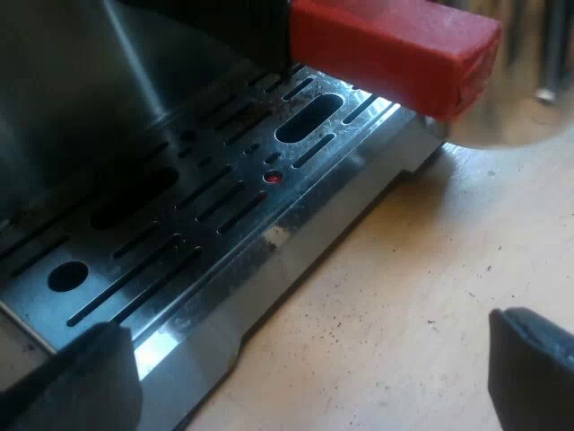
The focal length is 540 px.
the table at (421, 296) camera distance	12.1 inches.
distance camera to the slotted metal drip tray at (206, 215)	11.3 inches.
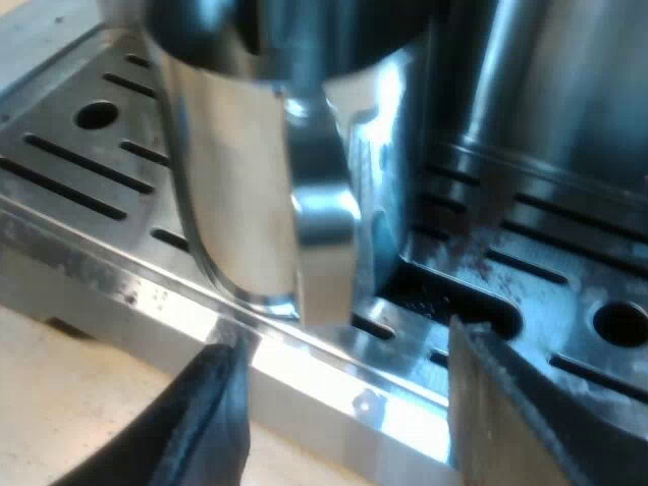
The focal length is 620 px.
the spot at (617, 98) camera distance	8.6 inches.
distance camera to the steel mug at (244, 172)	6.2 inches.
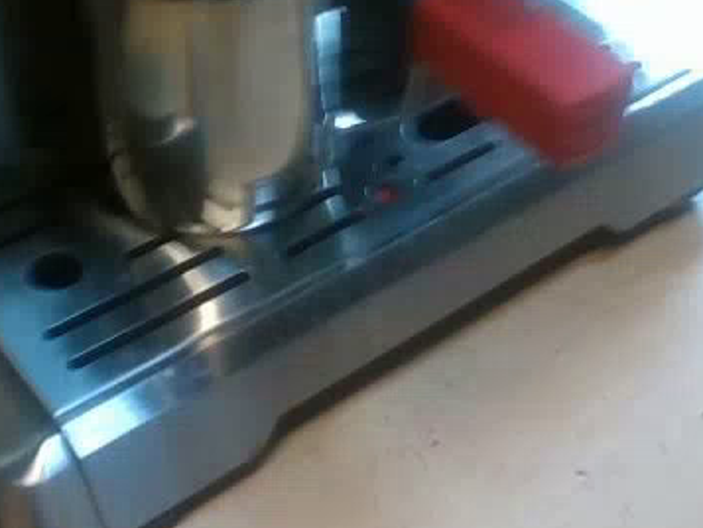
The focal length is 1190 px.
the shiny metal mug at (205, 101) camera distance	14.6 inches.
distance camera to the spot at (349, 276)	15.4 inches.
